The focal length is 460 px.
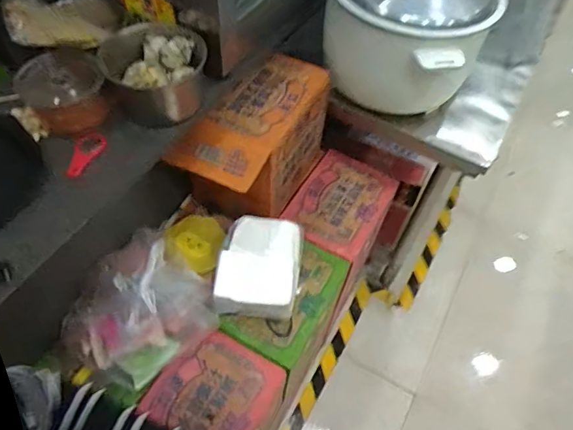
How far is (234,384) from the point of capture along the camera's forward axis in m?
0.830

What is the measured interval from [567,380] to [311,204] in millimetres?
1146

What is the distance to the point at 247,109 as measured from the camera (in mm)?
890

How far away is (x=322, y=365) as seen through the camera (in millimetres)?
1391

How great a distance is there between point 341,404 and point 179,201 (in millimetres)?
786

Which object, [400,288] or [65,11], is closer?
[65,11]

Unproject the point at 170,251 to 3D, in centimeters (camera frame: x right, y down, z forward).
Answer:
(-23.9, 7.5, 94.3)

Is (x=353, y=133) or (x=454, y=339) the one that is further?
(x=454, y=339)

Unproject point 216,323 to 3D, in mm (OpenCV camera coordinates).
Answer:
(-130, 201, 849)

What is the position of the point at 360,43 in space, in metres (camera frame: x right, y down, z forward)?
(0.149, -0.346, 0.923)

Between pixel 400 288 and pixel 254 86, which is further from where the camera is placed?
pixel 400 288

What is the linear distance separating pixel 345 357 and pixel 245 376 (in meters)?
0.650

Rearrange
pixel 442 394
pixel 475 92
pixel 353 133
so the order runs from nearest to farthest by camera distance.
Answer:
pixel 475 92, pixel 353 133, pixel 442 394

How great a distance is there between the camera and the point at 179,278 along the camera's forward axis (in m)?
0.802

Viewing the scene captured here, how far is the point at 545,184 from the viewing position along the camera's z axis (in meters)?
1.847

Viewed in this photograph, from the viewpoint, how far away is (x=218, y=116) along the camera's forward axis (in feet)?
2.718

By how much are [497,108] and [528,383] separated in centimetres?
107.2

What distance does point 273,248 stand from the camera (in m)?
0.911

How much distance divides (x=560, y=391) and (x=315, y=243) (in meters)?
1.142

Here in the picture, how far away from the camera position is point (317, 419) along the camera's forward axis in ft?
4.336

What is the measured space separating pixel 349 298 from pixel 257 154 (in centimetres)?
81.8

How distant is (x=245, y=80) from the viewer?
0.872 metres

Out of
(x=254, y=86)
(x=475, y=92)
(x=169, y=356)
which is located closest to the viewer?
(x=169, y=356)
